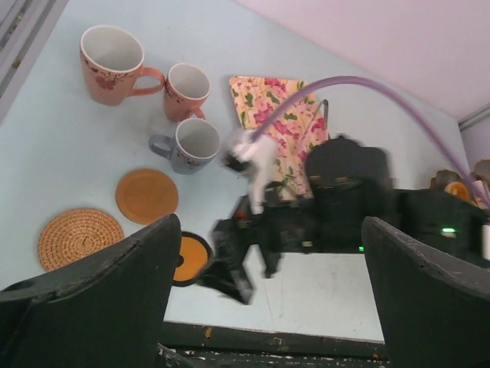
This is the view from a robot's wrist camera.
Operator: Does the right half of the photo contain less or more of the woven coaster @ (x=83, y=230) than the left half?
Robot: less
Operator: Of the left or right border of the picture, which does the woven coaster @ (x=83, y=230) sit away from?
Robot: right
